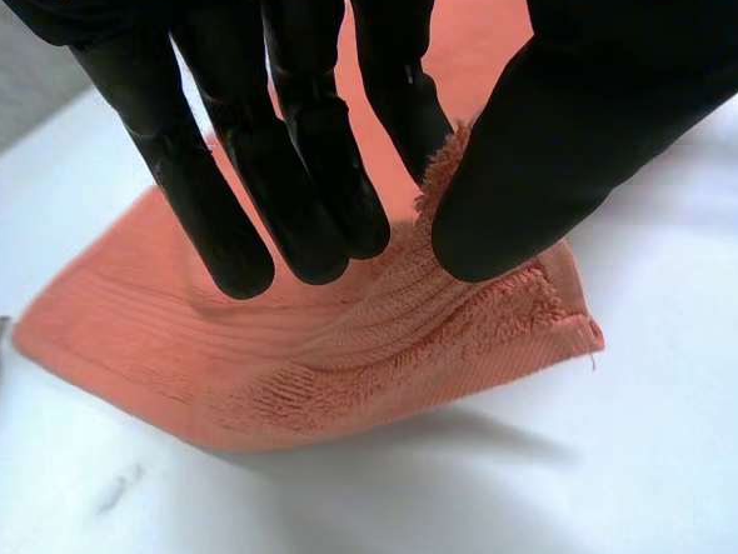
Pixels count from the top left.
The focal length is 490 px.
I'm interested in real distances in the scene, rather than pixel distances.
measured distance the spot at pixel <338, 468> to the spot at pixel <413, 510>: 38 millimeters
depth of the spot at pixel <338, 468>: 209 millimeters
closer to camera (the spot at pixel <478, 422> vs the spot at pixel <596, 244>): the spot at pixel <478, 422>
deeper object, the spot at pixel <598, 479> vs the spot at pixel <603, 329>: the spot at pixel <603, 329>
